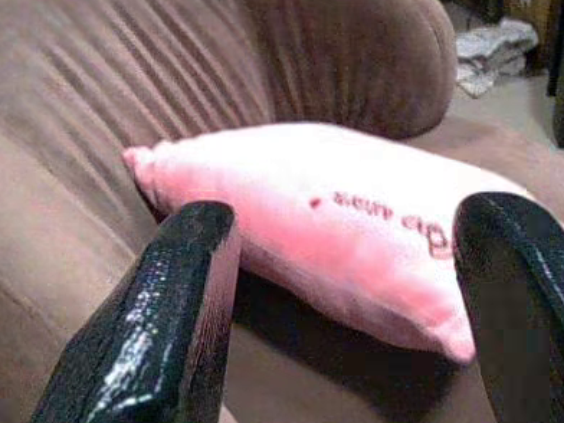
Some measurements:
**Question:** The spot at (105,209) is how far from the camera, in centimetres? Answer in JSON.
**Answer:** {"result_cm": 55.4}

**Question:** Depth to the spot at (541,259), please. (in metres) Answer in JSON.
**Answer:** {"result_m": 0.073}

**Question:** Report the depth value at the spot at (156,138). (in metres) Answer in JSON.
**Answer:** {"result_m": 0.644}

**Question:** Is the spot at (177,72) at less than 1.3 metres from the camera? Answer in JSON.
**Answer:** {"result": true}

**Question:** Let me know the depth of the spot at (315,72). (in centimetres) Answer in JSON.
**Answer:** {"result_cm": 81.5}

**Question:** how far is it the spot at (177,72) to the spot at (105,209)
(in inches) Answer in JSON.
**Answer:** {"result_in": 8.6}

